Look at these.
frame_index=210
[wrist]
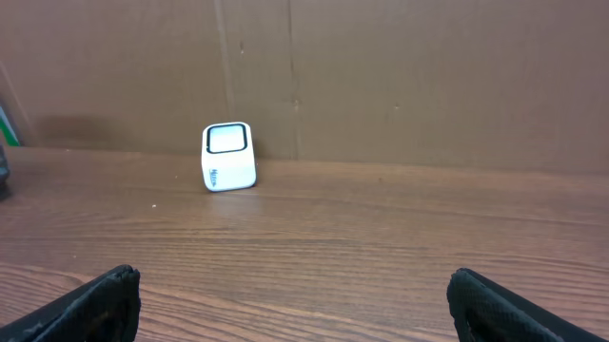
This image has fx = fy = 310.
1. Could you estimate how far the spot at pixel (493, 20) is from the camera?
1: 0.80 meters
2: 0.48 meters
2: 0.48 meters
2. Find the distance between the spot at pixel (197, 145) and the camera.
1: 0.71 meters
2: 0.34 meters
1: 0.71 meters
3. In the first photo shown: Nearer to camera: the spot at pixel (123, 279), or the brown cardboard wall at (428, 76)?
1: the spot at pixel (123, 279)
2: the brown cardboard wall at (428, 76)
1: the spot at pixel (123, 279)
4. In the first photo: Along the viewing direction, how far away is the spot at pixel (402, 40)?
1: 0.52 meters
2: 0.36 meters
1: 0.52 meters
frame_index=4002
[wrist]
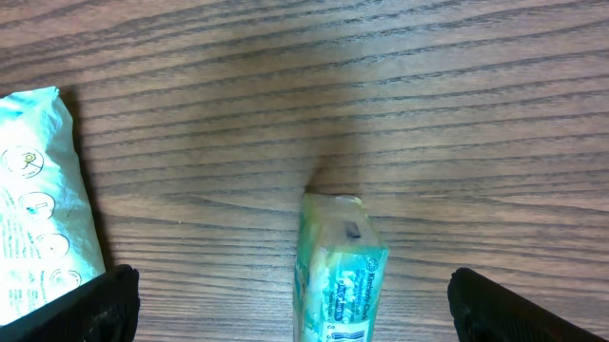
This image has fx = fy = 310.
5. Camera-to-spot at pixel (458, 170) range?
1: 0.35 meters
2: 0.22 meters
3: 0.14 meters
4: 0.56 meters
3: 0.14 meters
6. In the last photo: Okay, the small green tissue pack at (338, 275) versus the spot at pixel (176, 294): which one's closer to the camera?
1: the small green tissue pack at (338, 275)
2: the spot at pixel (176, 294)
1: the small green tissue pack at (338, 275)
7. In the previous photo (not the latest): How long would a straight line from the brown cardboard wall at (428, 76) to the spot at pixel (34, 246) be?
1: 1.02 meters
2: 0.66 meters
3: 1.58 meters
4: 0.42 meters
2: 0.66 meters
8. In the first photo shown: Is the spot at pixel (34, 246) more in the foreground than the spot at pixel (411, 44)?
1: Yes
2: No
1: Yes
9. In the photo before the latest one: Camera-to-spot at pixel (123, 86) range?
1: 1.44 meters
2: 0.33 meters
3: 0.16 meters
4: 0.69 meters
4: 0.69 meters
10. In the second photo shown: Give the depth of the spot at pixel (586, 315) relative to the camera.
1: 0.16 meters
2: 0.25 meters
1: 0.16 meters
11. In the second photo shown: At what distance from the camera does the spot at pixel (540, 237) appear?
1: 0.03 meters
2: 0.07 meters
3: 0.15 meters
3: 0.15 meters
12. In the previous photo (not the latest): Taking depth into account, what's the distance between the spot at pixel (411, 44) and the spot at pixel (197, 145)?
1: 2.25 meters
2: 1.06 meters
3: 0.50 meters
3: 0.50 meters
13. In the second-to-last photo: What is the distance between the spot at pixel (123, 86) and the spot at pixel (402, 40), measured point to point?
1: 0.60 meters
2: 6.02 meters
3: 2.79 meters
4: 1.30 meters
1: 0.60 meters
